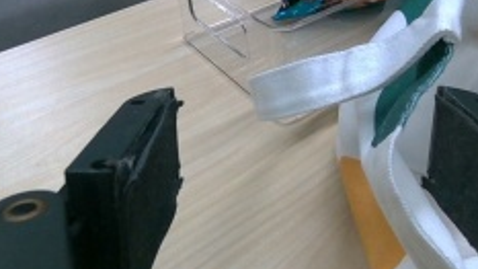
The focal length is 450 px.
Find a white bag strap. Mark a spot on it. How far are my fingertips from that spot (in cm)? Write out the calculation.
Where the fingertips would meet: pixel (308, 116), depth ≈ 11.4 cm
White bag strap: pixel (323, 81), depth ≈ 19.4 cm
Forward = object depth − fingertip depth = 19.4 − 11.4 = 8.0 cm
Right of the fingertips ≈ 1.3 cm
Down from the fingertips ≈ -1.0 cm
Total distance = √(forward² + right² + down²) = √(8.0² + 1.3² + (-1.0)²) = 8.2 cm
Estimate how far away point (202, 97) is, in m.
0.347
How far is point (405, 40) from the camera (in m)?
0.170
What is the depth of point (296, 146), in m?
0.303
